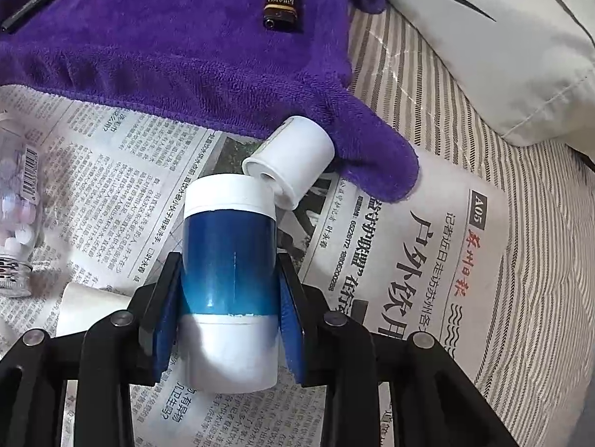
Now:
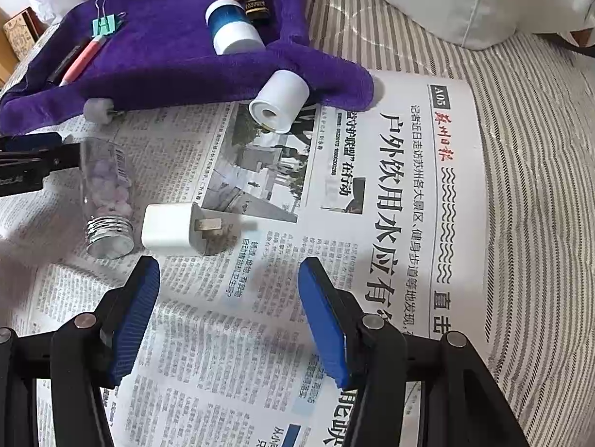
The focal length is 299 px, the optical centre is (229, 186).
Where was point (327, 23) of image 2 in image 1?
[364, 55]
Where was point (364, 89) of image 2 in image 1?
[404, 180]
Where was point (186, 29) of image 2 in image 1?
[181, 5]
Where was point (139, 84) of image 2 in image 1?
[94, 71]
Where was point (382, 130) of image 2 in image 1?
[407, 237]
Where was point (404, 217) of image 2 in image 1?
hidden
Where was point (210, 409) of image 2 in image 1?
out of view
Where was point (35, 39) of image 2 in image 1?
out of view
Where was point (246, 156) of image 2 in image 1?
hidden
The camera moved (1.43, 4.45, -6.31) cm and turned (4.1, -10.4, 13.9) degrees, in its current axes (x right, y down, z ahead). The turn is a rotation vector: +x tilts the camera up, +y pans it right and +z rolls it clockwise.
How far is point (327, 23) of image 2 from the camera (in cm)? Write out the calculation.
In image 1: (364, 55)
Lens distortion: too large to triangulate
Depth by eye ≈ 23.5 cm
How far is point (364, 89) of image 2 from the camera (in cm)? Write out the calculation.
In image 1: (404, 180)
Lens distortion: too large to triangulate
Depth by eye ≈ 16.9 cm
